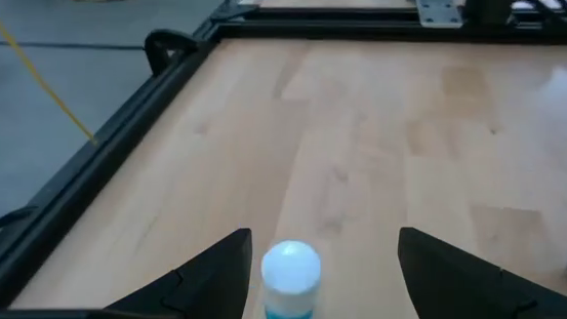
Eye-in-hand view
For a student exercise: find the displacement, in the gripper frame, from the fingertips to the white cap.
0.4 in left / 0.5 in down / 0.2 in forward.
